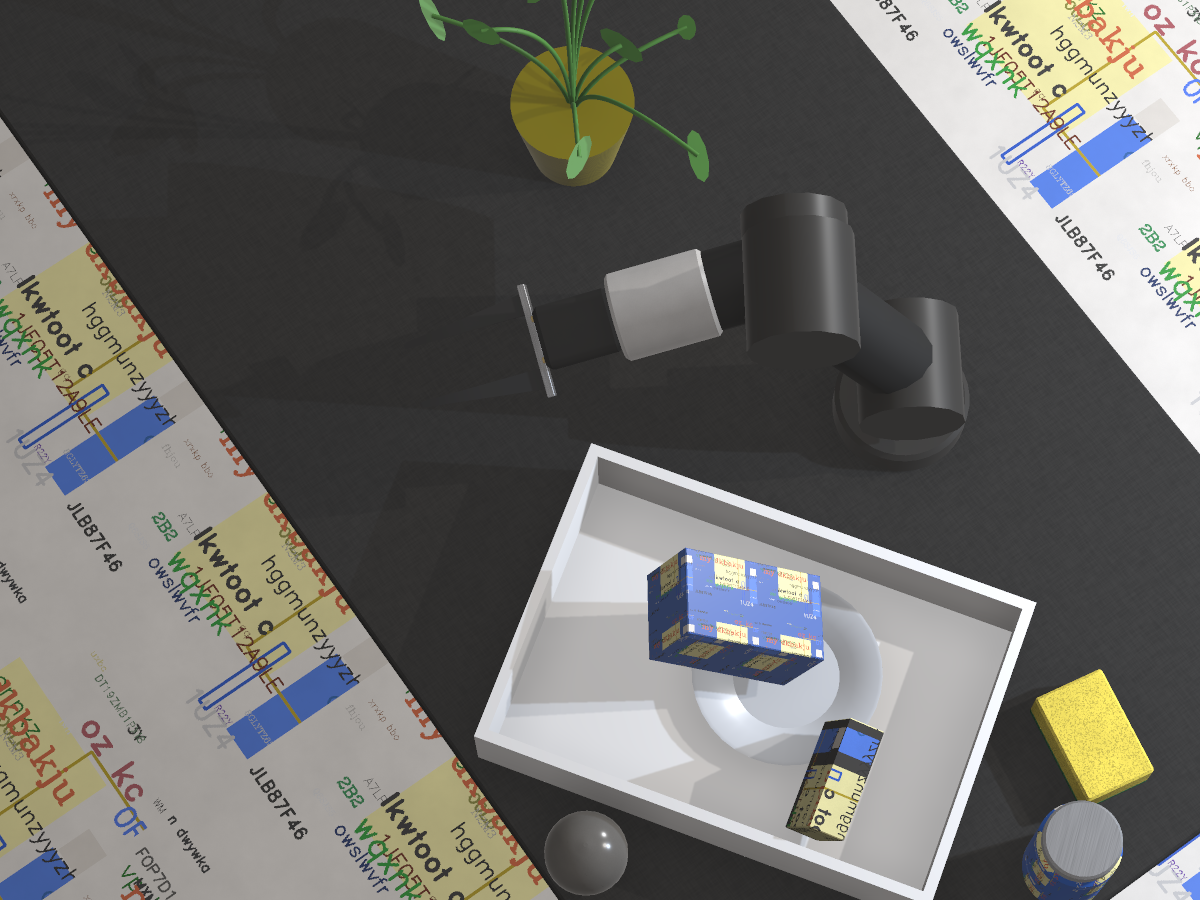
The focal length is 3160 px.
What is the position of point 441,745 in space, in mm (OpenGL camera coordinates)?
(-162, -302, -3231)

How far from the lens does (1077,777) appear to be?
98.97 inches

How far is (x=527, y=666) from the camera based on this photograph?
2582mm

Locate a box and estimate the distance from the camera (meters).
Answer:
(834,780), 2.459 meters

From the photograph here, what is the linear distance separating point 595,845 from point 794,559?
1.004ft

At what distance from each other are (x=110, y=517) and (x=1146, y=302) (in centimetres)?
112.2

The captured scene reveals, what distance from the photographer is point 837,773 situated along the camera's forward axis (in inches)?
96.88

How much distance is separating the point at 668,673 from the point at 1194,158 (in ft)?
3.76

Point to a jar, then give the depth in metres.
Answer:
(1073, 852), 2.413 metres

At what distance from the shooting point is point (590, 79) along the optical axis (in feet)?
8.68

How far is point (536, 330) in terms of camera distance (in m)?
2.52

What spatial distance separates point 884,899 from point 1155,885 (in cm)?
77.3

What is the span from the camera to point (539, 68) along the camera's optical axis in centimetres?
265.0

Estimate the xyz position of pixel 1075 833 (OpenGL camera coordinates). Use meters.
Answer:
(0.364, -0.293, -2.417)

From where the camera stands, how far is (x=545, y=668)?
8.471ft

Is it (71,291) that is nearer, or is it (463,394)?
(463,394)

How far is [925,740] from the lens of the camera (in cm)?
256.0

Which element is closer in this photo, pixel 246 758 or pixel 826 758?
pixel 826 758
